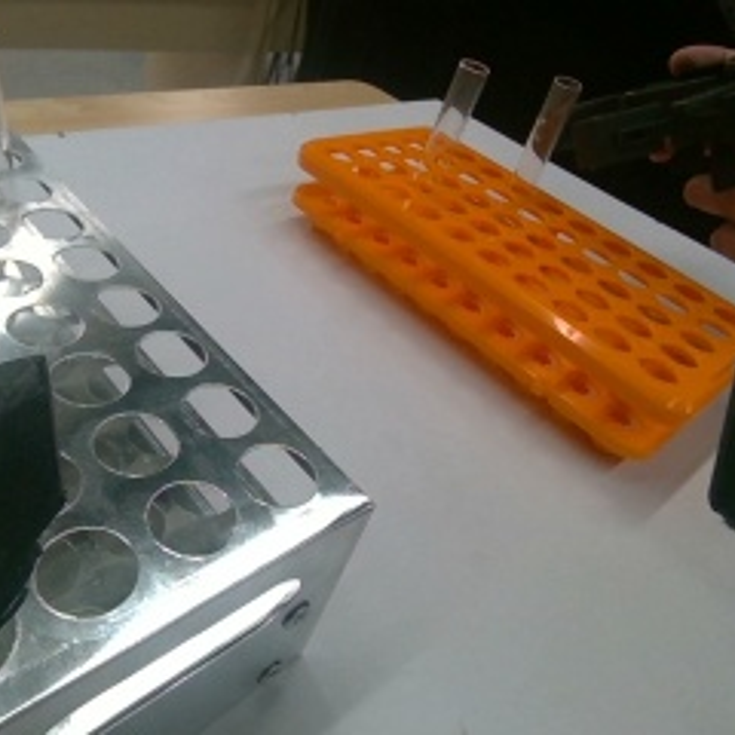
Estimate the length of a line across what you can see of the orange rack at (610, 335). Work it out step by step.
Real size ≈ 23.7 cm
Edge pixels: (302, 152), (707, 400)
Apparent size = √((707 − 302)² + (400 − 152)²) = 475 px
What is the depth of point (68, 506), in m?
0.134
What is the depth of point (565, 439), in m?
0.308
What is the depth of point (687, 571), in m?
0.263
